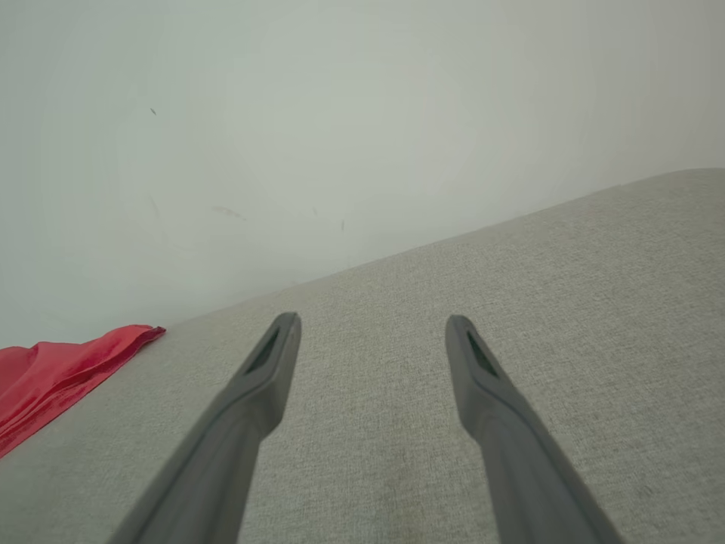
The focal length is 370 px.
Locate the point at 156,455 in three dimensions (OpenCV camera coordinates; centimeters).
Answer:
(-14.0, 12.5, 25.5)

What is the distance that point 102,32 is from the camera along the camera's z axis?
1.508ft

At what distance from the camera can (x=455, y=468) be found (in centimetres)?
17.9

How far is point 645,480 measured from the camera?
148 millimetres

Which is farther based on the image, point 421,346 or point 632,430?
point 421,346

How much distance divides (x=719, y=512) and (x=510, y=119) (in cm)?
47.1

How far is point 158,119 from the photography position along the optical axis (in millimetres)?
510

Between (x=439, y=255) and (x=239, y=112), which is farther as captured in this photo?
(x=239, y=112)

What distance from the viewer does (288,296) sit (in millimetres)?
408

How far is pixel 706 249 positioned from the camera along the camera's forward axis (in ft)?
0.819

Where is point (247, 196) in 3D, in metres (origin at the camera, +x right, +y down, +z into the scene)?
(-0.173, -0.113, 0.560)

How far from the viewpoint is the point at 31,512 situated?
0.250m

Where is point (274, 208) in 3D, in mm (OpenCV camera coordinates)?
(-135, -96, 569)

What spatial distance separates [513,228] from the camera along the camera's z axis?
380 mm

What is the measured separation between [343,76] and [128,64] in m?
0.277

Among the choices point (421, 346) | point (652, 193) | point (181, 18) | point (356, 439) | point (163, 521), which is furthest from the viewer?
point (181, 18)

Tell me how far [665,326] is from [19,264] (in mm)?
884

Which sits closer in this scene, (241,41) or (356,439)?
(356,439)

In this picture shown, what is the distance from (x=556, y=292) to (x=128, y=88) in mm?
565

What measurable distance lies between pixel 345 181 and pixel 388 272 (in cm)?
22.2

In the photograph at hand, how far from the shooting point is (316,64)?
469mm

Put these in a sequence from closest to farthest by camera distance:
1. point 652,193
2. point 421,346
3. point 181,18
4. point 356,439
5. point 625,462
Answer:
1. point 625,462
2. point 356,439
3. point 421,346
4. point 652,193
5. point 181,18

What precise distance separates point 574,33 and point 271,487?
1.854ft
